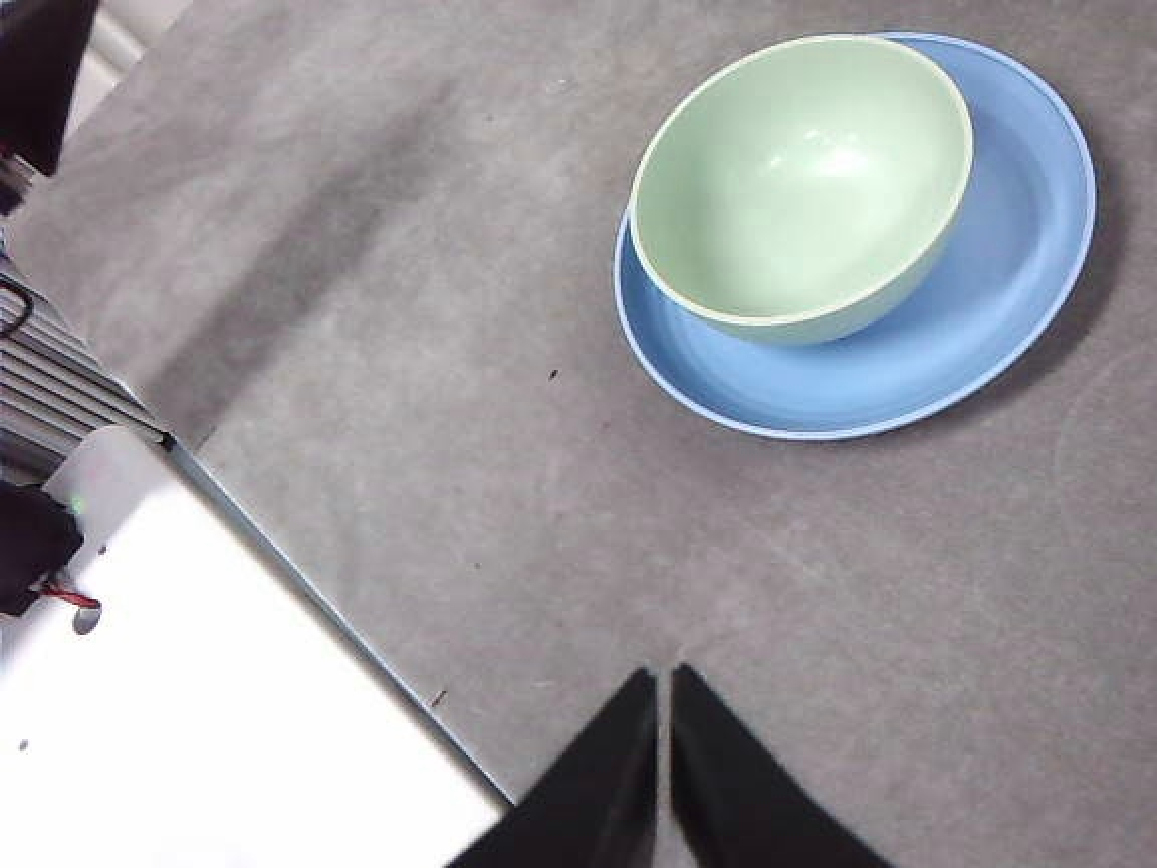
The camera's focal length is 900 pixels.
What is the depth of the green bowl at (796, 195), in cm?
37.4
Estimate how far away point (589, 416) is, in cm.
42.2
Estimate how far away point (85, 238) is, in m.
0.62
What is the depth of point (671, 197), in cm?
39.8
